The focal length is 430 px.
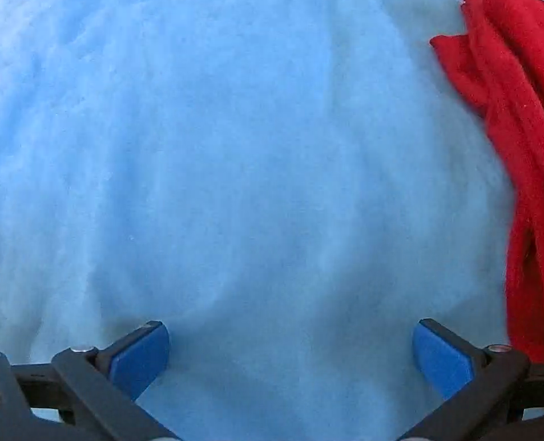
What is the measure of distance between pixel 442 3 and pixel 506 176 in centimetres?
16.1

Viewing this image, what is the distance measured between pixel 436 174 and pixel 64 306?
16.2 cm

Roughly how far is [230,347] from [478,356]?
0.080 meters

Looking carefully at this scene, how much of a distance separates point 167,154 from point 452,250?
12.8 cm

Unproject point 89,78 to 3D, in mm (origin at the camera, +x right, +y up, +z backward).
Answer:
(-106, 82, -220)

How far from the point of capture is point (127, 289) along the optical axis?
5.92 inches

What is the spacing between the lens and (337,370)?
0.132 meters

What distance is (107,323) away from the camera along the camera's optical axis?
143 millimetres

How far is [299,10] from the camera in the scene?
25.0 centimetres

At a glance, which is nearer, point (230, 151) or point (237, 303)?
point (237, 303)

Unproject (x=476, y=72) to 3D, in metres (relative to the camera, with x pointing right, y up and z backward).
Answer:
(0.113, 0.084, -0.207)

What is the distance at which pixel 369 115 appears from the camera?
0.639 ft

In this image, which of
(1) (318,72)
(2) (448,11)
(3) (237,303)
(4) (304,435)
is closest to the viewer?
(4) (304,435)

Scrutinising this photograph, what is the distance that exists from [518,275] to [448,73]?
0.122m

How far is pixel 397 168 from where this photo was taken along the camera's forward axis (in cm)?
17.6

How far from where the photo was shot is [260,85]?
208mm

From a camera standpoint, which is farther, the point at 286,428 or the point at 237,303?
the point at 237,303

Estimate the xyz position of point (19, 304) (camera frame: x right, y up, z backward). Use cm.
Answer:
(-10.2, -3.3, -14.7)

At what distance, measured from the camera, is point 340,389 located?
0.128 meters

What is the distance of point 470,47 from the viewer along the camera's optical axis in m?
0.218

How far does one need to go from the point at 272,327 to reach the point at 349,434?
0.044 meters

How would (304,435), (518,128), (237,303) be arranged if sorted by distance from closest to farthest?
(304,435)
(237,303)
(518,128)

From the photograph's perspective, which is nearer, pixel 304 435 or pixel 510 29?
pixel 304 435
